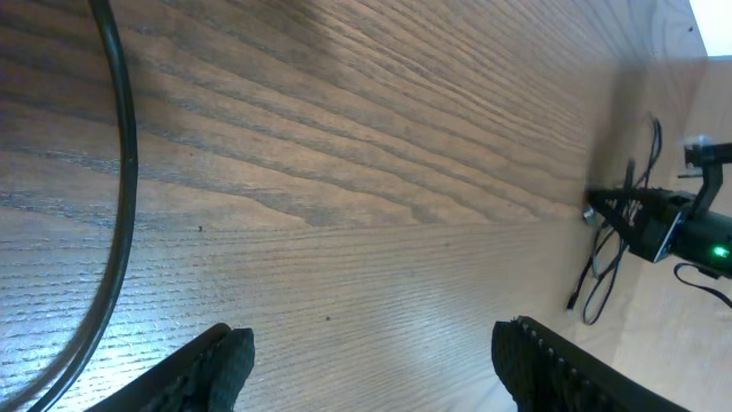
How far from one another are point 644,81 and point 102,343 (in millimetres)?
665

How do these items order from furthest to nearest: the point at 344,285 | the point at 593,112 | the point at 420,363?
the point at 593,112
the point at 420,363
the point at 344,285

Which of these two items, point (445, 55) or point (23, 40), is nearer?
point (23, 40)

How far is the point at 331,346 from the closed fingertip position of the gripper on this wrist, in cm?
13.7

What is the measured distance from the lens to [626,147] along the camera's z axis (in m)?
0.53

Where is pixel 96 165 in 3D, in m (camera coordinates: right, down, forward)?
(-0.092, -0.014, 0.124)

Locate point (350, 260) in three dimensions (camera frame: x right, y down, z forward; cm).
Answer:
(-1.1, 3.1, 21.5)

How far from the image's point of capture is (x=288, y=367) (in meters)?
0.20

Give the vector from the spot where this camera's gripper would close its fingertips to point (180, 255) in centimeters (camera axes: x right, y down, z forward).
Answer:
(-7.5, -1.4, 5.4)

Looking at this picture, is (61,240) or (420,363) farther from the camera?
(420,363)

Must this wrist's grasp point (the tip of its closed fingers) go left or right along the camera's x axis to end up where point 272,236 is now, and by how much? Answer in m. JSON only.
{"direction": "left", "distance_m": 0.045}

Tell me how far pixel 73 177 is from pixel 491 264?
0.998ft

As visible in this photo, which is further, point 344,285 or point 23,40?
point 344,285

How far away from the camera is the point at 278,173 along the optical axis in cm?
17.0

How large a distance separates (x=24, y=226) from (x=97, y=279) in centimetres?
2.8

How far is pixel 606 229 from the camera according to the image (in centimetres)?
56.4

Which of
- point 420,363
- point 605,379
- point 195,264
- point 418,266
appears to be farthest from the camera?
point 420,363

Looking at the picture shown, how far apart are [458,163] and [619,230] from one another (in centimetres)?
29.4

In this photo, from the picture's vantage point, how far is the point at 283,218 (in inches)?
7.00

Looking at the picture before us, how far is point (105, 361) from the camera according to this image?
0.460 feet

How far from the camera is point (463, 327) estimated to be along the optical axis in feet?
1.08

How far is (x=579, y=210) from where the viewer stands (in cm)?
46.0

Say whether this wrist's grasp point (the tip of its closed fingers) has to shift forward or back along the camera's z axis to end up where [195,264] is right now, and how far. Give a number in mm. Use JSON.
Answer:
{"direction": "forward", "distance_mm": 59}

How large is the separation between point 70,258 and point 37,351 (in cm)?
3.4

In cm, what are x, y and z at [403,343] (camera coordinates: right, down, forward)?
(2.5, 10.0, 27.1)

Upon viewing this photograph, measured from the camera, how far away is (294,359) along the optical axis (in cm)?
20.4

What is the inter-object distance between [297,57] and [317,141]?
0.126 feet
